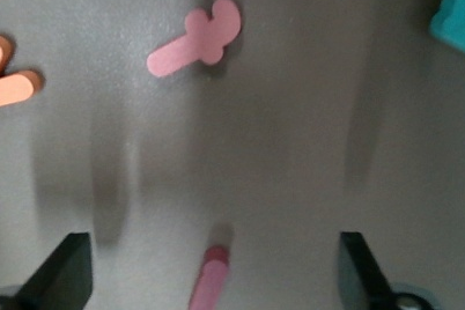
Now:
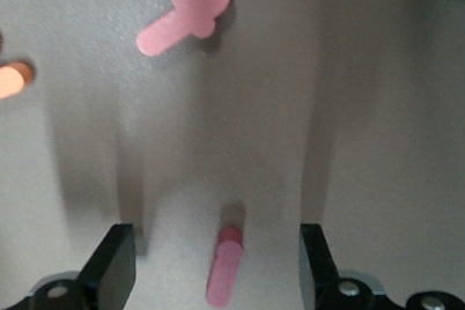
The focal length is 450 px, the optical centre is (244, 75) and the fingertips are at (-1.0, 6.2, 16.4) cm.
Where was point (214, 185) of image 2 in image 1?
[206, 205]
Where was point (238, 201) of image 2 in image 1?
[228, 222]
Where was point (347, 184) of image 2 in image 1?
[336, 214]
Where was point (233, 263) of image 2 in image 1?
[217, 283]
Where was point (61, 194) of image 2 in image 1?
[49, 203]
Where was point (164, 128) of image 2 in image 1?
[163, 146]
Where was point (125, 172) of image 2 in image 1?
[121, 185]
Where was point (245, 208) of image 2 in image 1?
[234, 230]
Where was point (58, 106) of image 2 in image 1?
[63, 117]
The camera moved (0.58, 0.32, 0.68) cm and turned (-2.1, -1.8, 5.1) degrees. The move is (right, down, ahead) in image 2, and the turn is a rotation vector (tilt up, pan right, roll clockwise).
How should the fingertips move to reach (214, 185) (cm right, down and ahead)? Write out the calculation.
Same point in image 1: (206, 205)
Lens distortion: small
Without the rotation = (206, 205) rotated by (2.1, 1.8, -5.1) degrees = (231, 189)
Parallax in x = 231 - 214 = 17 px
Pixels from centre = 231 - 244 = -13 px
Depth = (focal length * move right - pixels from centre * move ahead) / parallax = (450 * 0.58 - (-13) * 0.68) / 17 = (261 - (-8.84)) / 17 = 269.84 / 17 = 15.9 cm
Right of the camera = (x - centre x) * depth / focal length = (214 - 244) * 15.9 / 450 = -1.1 cm
Down from the camera = (y - centre y) * depth / focal length = (185 - 75) * 15.9 / 450 = 3.9 cm
From the fingertips = (right, down, depth) - fingertips = (-1.1, 3.9, 15.9) - (-1.0, 6.2, 16.4) = (-0.1, -2.3, -0.5) cm
Would the fingertips close on that exact spot? no
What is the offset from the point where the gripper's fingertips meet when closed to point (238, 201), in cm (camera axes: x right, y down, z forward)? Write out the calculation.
Same point in image 1: (228, 222)
Lens distortion: small
Without the rotation = (228, 222) rotated by (2.1, 1.8, -5.1) degrees = (254, 204)
Parallax in x = 254 - 238 = 16 px
Pixels from centre = 254 - 244 = 10 px
Depth = (focal length * move right - pixels from centre * move ahead) / parallax = (450 * 0.58 - 10 * 0.68) / 16 = (261 - 6.8) / 16 = 254.2 / 16 = 15.9 cm
Right of the camera = (x - centre x) * depth / focal length = (238 - 244) * 15.9 / 450 = -0.2 cm
Down from the camera = (y - centre y) * depth / focal length = (201 - 75) * 15.9 / 450 = 4.5 cm
From the fingertips = (right, down, depth) - fingertips = (-0.2, 4.5, 15.9) - (-1.0, 6.2, 16.4) = (0.8, -1.7, -0.5) cm
Would the fingertips close on that exact spot? maybe
